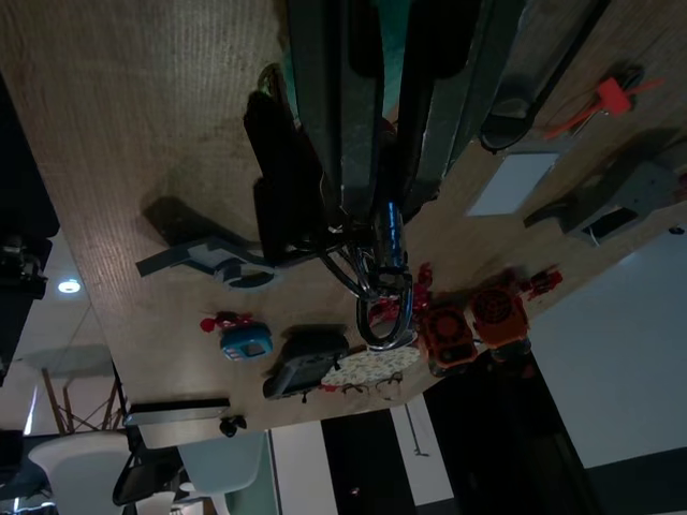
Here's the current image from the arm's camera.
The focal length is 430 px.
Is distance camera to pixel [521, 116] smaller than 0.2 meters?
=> nope
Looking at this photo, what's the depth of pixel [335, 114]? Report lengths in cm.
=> 7.1 centimeters
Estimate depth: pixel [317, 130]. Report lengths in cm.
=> 7.4 centimeters
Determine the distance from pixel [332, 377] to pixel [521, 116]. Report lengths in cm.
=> 56.3 centimeters
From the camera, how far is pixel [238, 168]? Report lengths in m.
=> 0.282 meters
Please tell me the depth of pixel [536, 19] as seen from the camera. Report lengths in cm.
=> 23.2 centimeters
